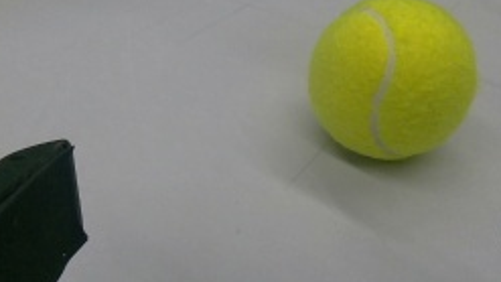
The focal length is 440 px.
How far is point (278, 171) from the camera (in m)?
0.186
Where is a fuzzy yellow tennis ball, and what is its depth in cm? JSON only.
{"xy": [392, 76], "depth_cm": 15.2}
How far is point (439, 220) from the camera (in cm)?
16.9
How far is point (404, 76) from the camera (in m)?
0.151
